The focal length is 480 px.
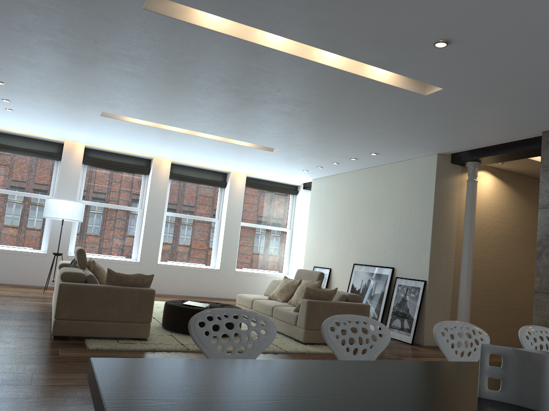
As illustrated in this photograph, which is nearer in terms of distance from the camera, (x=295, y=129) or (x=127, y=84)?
(x=127, y=84)

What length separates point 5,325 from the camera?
5404 mm

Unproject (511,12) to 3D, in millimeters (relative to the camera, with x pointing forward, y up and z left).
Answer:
(3374, 1371, -1683)

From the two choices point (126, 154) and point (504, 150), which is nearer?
point (504, 150)

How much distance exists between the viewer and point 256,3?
11.9ft

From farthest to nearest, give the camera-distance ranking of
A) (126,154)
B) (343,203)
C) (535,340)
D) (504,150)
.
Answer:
(126,154), (343,203), (504,150), (535,340)

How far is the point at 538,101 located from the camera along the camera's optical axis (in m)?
4.95

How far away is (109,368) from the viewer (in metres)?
1.36

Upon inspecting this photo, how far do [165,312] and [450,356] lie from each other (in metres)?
4.22

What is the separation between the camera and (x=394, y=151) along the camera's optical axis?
7673 mm

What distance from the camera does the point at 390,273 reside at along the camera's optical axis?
8.08 meters

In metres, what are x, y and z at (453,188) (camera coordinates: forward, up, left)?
(7.62, 0.27, -2.87)

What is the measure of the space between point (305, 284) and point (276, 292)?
69cm

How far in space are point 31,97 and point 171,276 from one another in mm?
5088

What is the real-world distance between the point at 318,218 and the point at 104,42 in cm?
682

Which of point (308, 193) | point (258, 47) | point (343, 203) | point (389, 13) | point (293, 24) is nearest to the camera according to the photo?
point (389, 13)

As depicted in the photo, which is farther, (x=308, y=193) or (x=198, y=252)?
(x=308, y=193)

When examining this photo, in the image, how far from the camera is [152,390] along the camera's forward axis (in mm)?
1194

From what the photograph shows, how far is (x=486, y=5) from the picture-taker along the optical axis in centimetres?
332

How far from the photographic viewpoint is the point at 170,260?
36.0 feet

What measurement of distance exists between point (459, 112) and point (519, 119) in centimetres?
71

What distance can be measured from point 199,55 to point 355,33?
1626 mm

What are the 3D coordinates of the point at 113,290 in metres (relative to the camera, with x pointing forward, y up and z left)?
(5.16, -0.93, 1.74)
